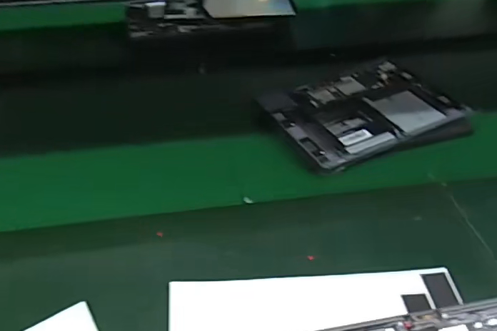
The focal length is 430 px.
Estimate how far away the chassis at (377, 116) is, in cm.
60.1
